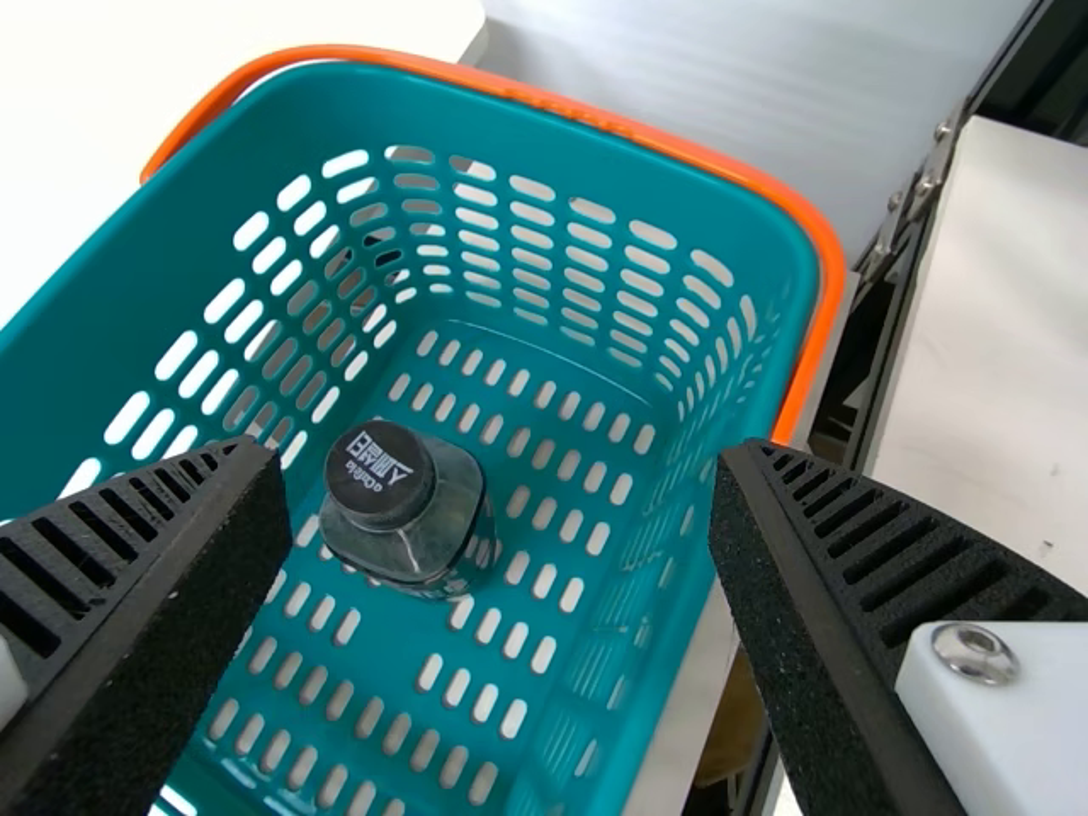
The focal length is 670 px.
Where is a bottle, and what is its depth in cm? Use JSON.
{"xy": [405, 509], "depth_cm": 24.6}
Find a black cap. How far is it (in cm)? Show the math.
Pixel: (379, 466)
Edges: (352, 428), (408, 521)
Size in the image = √((408 - 352)² + (521 - 428)²) = 109 px
Actual size ≈ 4.2 cm
Distance = focal length × actual size / size in the image = 670 × 4.2 / 109 = 25.8 cm
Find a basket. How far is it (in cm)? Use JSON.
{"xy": [466, 255], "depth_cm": 40.8}
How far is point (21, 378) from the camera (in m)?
0.239
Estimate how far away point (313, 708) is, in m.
0.369
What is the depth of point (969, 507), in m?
0.267
